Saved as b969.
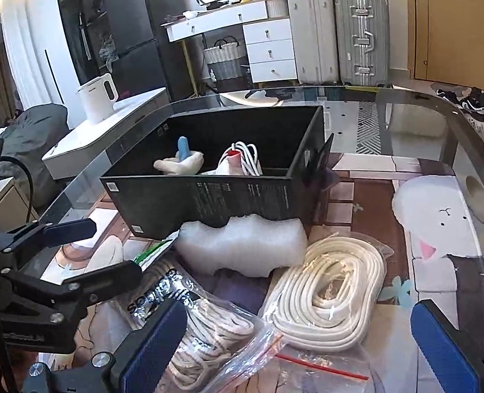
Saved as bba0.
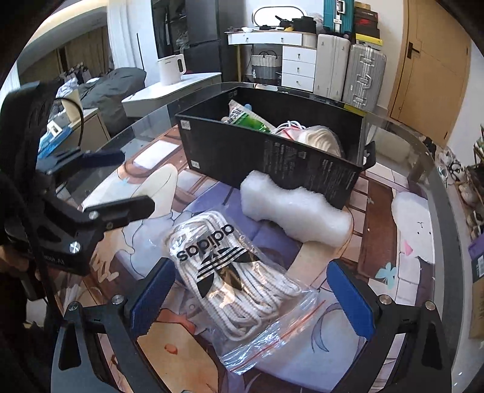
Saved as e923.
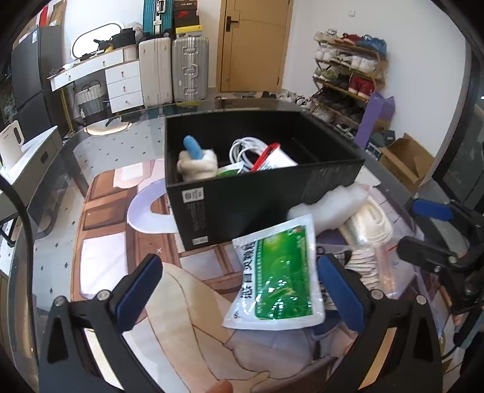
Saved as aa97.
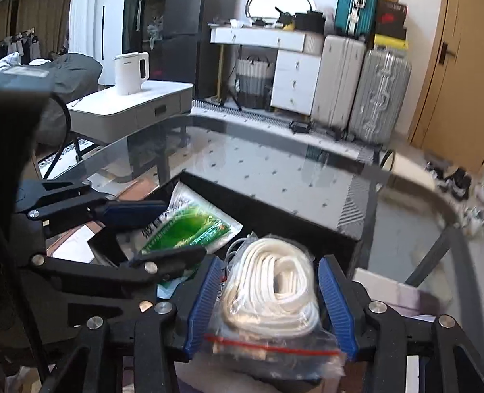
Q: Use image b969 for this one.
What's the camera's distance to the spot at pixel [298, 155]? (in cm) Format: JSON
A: {"estimate_cm": 16.9}
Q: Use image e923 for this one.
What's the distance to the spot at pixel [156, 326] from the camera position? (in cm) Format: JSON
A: {"estimate_cm": 10.5}
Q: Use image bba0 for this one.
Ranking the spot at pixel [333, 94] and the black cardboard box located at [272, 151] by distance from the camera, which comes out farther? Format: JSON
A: {"estimate": "spot at pixel [333, 94]"}
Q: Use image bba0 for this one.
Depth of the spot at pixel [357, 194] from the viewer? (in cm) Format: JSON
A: {"estimate_cm": 19.1}
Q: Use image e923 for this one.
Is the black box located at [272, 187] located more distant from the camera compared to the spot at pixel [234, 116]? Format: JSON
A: {"estimate": false}
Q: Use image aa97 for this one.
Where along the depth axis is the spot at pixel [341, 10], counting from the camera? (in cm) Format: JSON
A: {"estimate_cm": 125.6}
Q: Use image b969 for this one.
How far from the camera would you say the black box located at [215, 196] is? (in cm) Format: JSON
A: {"estimate_cm": 18.1}
